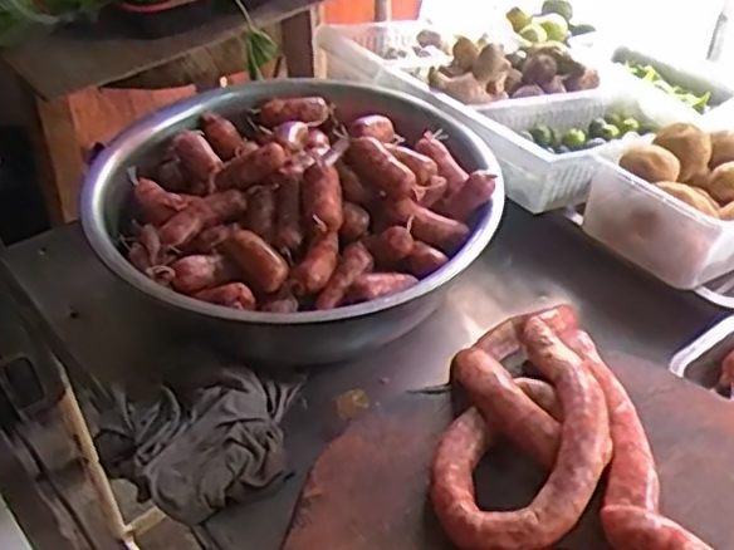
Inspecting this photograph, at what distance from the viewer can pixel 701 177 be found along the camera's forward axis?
793 millimetres

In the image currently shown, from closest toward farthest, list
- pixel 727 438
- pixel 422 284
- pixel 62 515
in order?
1. pixel 727 438
2. pixel 422 284
3. pixel 62 515

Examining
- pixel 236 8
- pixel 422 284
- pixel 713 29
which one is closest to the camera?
pixel 422 284

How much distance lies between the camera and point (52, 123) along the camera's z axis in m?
1.087

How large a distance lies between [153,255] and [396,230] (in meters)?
0.217

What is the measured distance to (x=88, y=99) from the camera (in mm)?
1317

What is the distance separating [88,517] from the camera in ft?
4.832

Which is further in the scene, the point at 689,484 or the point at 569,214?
the point at 569,214

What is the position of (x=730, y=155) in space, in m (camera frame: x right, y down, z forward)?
(0.378, -0.125, 0.822)

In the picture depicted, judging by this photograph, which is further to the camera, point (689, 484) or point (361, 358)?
point (361, 358)

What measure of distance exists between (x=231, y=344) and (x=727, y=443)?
385 millimetres

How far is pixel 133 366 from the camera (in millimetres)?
746

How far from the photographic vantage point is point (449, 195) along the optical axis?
2.404 feet

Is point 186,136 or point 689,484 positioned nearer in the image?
point 689,484

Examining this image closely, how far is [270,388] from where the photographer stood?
27.00 inches

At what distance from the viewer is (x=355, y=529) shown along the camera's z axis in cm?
48.0

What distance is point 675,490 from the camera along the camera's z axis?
506 millimetres

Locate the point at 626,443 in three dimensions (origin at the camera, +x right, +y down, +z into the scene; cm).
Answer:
(16.4, 10.7, 50.1)

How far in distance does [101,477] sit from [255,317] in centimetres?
66.3

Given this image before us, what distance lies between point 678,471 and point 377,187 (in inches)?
13.35

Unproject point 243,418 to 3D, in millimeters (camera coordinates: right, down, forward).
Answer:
(-99, 115, 635)

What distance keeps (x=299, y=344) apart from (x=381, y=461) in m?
0.175

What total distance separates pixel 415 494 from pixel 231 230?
0.292 m
